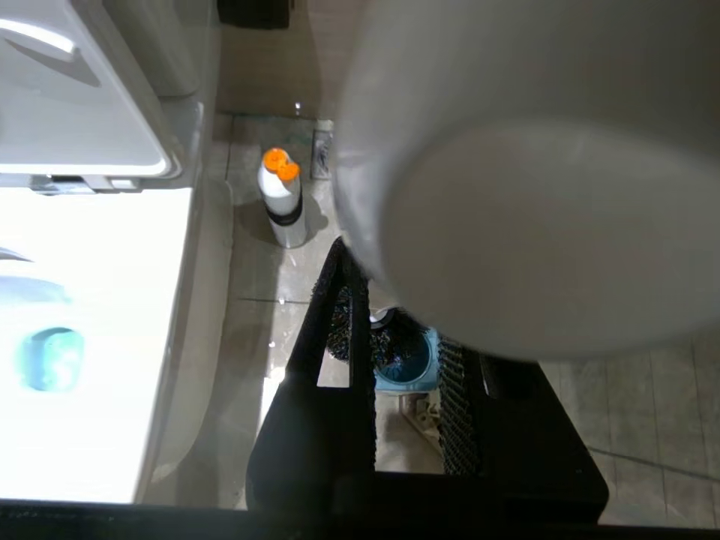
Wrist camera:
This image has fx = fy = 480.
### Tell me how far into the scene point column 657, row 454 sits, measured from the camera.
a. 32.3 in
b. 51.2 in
a. 32.3 in

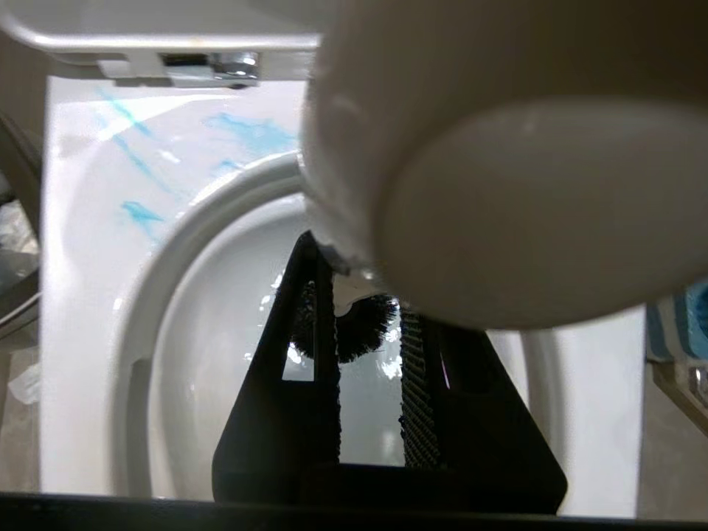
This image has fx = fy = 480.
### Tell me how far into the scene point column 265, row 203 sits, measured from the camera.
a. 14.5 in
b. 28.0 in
a. 14.5 in

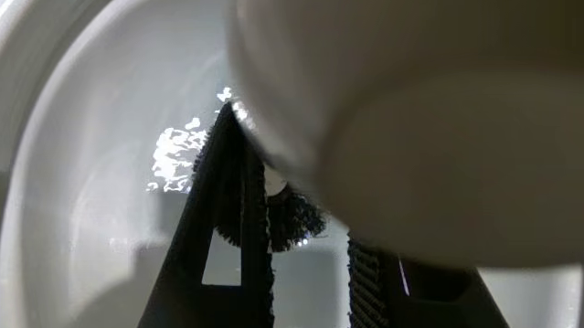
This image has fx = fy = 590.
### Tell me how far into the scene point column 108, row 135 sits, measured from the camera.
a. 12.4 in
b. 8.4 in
a. 12.4 in

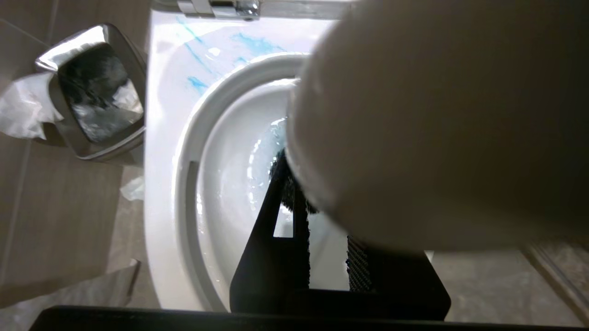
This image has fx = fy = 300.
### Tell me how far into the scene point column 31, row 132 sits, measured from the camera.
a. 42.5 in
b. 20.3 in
b. 20.3 in

